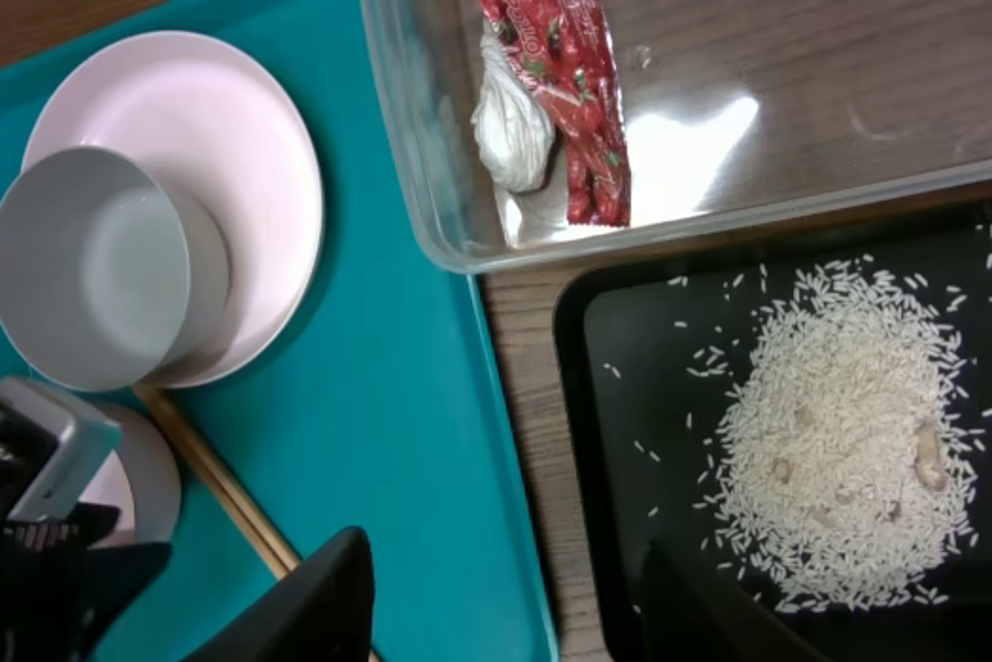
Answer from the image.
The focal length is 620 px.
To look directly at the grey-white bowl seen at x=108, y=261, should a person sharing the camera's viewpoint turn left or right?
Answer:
Left
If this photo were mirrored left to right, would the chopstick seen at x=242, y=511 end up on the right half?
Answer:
Yes
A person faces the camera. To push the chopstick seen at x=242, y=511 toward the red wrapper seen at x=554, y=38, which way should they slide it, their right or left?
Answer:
Left
